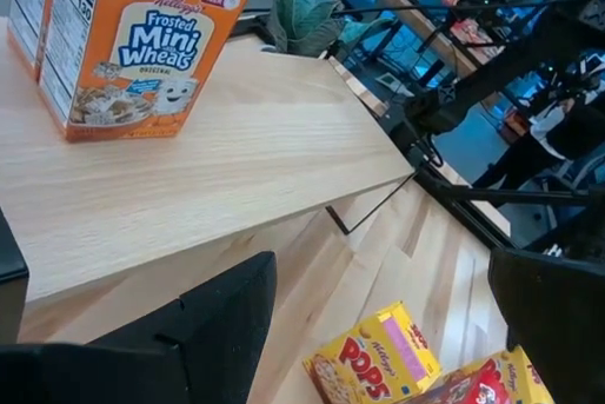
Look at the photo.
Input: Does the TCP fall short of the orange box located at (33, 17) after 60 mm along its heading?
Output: yes
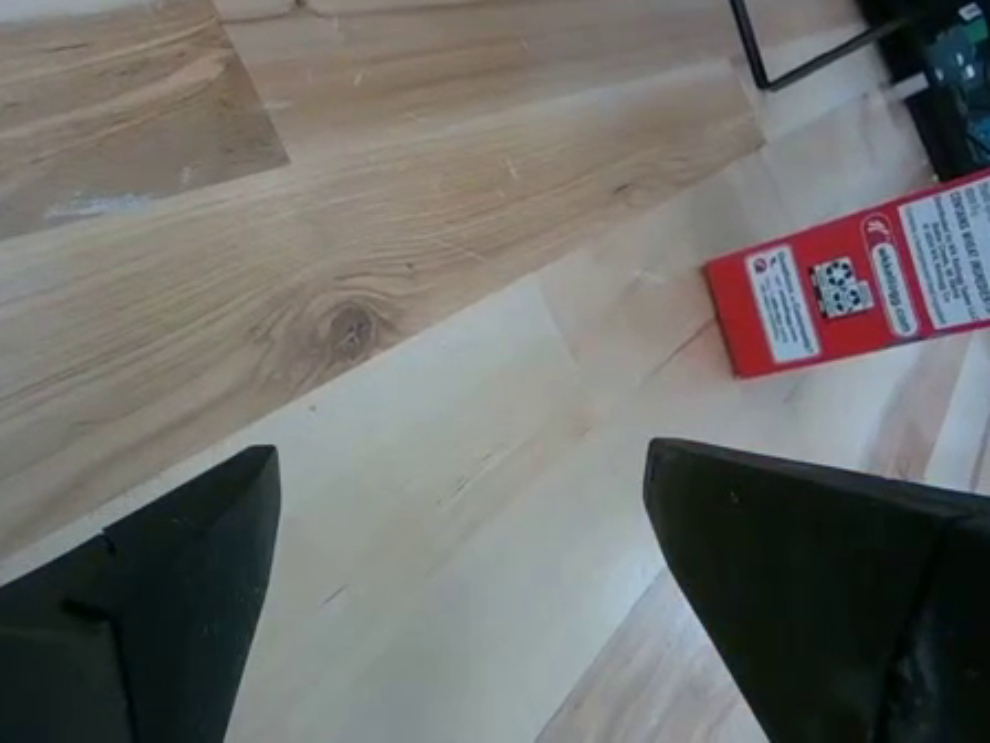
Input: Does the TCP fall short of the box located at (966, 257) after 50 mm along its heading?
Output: yes
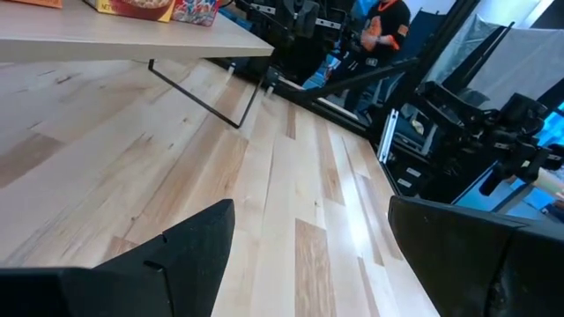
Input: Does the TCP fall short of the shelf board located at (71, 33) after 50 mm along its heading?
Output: yes
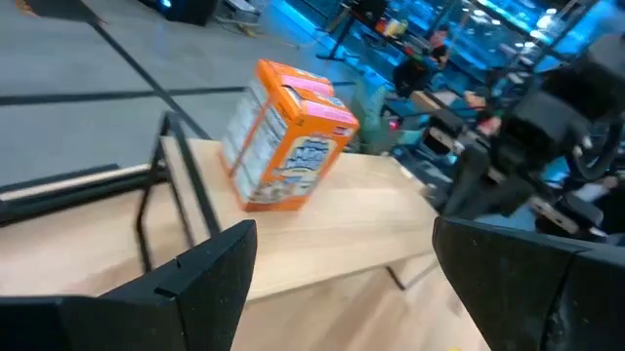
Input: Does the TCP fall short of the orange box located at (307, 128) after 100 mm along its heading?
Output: yes
